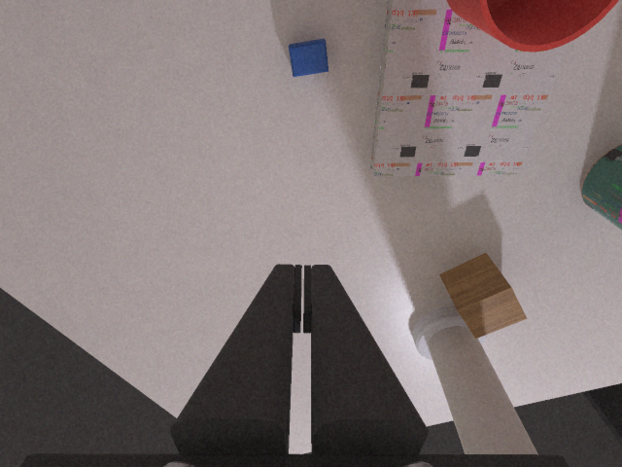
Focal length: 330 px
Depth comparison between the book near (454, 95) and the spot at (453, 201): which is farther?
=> the spot at (453, 201)
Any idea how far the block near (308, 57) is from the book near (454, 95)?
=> 11.6 centimetres
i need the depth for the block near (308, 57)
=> 24.0 centimetres
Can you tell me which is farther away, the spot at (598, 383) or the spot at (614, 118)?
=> the spot at (598, 383)
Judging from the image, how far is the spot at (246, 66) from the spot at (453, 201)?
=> 22.8 centimetres
